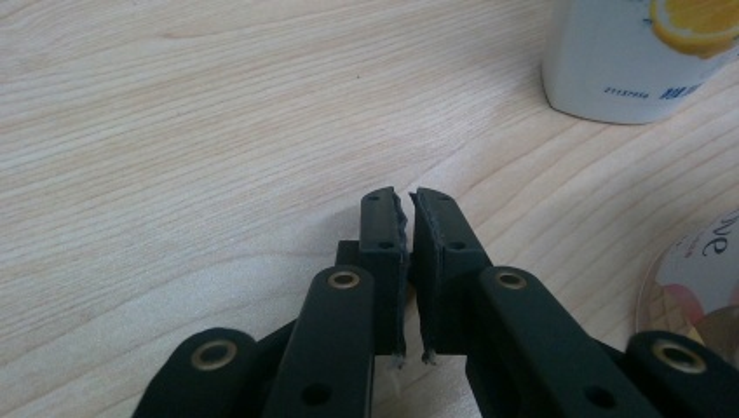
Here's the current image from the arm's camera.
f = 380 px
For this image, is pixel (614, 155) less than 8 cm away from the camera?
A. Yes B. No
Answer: B
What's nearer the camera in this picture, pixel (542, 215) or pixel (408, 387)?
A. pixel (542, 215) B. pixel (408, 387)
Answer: B
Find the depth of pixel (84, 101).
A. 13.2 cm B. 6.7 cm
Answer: A
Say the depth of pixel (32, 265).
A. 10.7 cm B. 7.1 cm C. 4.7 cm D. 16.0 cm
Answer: A
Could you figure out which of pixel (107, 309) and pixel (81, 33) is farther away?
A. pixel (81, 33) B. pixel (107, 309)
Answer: A
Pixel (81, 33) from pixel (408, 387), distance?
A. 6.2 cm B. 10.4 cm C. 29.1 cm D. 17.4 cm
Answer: D
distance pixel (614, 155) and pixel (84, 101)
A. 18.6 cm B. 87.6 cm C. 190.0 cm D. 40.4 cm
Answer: A
